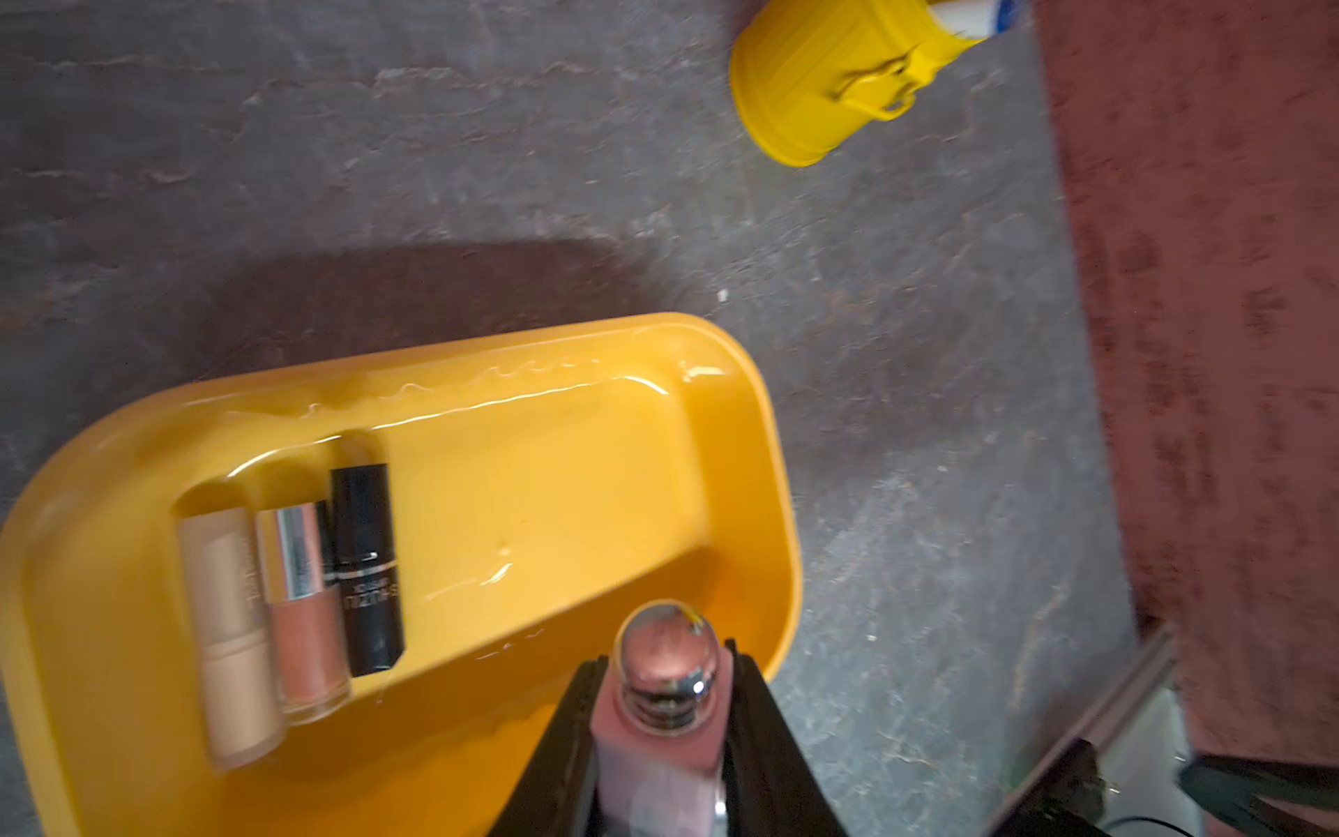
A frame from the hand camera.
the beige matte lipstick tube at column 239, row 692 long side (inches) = 3.3
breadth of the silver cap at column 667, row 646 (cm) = 1.6
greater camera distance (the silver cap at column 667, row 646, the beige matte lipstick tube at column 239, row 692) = beige matte lipstick tube
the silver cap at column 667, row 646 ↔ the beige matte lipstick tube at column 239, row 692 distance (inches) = 7.4
